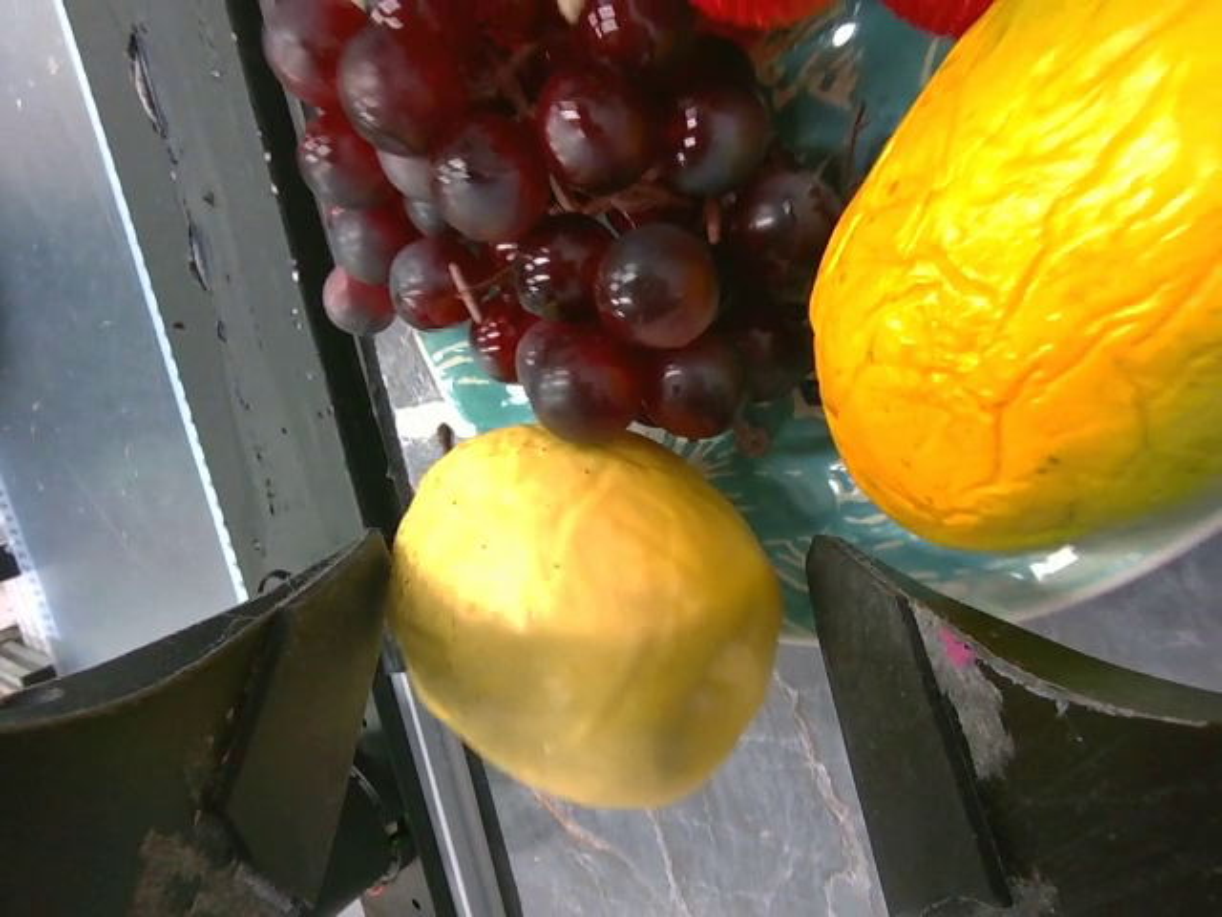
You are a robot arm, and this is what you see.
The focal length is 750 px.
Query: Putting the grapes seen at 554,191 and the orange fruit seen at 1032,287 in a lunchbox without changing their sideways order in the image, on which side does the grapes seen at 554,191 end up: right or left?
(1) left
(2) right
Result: (1) left
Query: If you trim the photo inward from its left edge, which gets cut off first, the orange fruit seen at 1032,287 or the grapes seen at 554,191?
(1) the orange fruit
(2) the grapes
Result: (2) the grapes
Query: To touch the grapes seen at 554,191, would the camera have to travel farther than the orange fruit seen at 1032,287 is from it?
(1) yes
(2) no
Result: (1) yes
